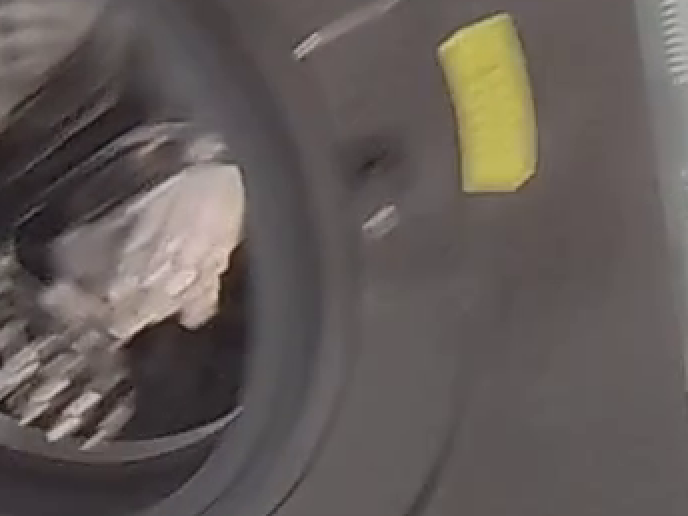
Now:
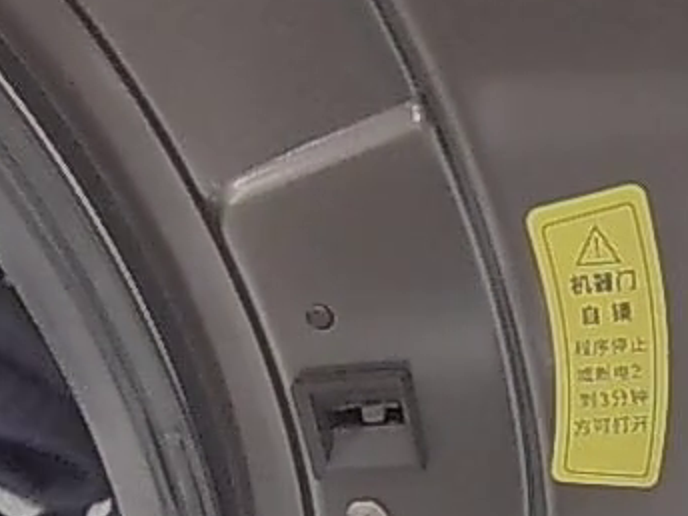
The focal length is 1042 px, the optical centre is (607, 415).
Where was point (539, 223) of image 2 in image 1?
[451, 43]
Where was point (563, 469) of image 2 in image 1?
[472, 181]
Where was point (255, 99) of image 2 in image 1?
out of view
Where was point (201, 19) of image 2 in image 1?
out of view
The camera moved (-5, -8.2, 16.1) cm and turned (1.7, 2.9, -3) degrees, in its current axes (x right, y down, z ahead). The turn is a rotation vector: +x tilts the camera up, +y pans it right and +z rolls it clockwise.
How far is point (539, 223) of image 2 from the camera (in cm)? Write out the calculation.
In image 1: (451, 43)
Lens distortion: too large to triangulate
Estimated depth ≈ 16.6 cm
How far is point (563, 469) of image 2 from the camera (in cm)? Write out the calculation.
In image 1: (472, 181)
Lens distortion: small
Corrected for the turn = (472, 181) rotated by (-1.7, -2.9, 3) degrees = (431, 204)
Parallax in y = 204 - 469 = -265 px
Pixels from centre = 204 - 415 = -211 px
Depth = (focal length × move down - pixels from centre × move ahead) / parallax = (1042 × (-8.2) - (-211) × 16.1) / (-265) = (-8544.4 - (-3397.1)) / (-265) = -5147.3 / (-265) = 19.4 cm
